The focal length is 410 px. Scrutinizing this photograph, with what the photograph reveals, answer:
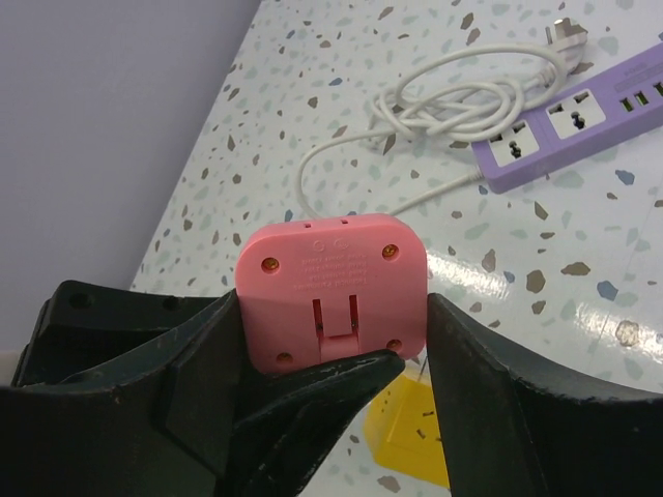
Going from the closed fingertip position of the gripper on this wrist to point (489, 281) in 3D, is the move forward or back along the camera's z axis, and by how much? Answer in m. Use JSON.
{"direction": "forward", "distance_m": 0.199}

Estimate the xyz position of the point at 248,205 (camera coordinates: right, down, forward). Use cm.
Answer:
(-12.1, -6.5, 53.8)

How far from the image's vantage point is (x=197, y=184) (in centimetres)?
61.3

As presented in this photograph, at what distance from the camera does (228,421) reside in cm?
11.9

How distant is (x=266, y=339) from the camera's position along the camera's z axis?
0.14m

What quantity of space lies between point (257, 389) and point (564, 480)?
9.7 cm

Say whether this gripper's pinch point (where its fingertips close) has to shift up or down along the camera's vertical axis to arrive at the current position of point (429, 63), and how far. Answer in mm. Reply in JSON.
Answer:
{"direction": "up", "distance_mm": 172}

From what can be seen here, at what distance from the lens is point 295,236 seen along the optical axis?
0.416 feet

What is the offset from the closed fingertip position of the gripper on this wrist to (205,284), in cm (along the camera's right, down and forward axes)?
(-17.7, 2.1, 39.2)

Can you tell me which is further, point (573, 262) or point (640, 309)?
point (573, 262)

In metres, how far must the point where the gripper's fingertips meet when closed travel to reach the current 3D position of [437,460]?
0.17

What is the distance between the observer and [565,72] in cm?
29.2

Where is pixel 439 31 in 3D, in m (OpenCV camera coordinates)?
(0.111, -0.247, 0.447)

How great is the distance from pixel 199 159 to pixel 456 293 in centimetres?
45.4

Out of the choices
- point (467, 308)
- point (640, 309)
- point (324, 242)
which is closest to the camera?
point (324, 242)

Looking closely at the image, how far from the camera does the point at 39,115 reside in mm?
526

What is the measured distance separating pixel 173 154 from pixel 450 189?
48.7 cm

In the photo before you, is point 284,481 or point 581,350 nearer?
point 284,481

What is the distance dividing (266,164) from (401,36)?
22.7 centimetres

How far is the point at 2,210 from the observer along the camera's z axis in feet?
1.72

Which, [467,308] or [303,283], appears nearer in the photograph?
[303,283]

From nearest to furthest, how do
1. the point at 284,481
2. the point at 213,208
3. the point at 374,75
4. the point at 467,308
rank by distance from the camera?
the point at 284,481, the point at 467,308, the point at 374,75, the point at 213,208

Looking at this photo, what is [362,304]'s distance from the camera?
13.5 centimetres

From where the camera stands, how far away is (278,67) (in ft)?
1.92

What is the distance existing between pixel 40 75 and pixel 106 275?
0.30m

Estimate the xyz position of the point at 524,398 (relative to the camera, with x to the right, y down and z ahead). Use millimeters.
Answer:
(31, 24, 68)

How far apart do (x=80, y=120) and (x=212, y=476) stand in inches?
24.17
